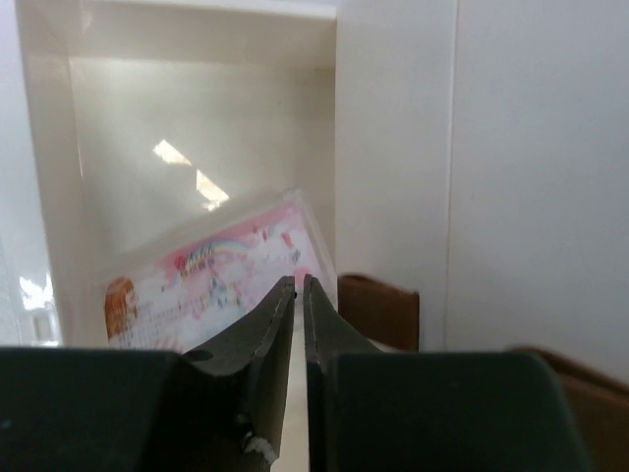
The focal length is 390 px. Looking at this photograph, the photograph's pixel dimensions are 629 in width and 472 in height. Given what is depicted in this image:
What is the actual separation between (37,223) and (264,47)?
0.437 ft

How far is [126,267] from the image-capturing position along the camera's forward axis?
0.210 meters

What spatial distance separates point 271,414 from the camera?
0.071 m

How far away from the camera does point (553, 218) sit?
71mm

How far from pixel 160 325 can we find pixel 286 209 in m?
0.080

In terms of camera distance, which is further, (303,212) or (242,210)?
(242,210)

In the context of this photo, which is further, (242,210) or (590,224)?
(242,210)

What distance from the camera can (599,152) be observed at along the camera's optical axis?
0.206ft

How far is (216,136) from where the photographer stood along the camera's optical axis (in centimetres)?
22.3

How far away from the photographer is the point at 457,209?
0.095 m

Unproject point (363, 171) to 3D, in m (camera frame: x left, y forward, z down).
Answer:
(-0.018, 0.142, -0.026)

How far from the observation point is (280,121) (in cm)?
23.4

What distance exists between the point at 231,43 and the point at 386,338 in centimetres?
15.8

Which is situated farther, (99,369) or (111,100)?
(111,100)

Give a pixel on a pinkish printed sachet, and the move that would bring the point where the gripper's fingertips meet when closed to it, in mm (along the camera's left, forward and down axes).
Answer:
(206, 284), offset (45, 33, 4)

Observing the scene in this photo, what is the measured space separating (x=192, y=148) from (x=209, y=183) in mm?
22

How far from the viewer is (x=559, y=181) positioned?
0.228ft

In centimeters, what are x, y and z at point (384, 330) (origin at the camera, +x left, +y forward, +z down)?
(-2.3, 12.7, 2.9)
